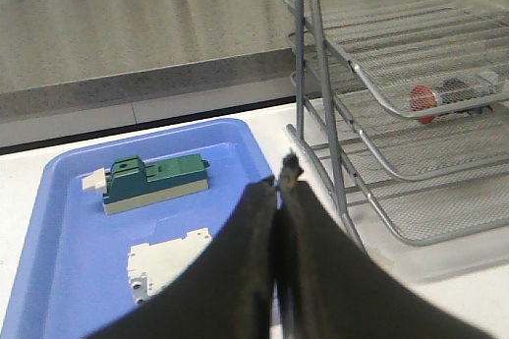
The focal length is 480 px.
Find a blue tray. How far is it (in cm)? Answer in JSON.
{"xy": [71, 286], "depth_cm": 46.0}
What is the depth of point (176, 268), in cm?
42.1
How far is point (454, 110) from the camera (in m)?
0.383
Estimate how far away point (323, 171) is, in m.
0.568
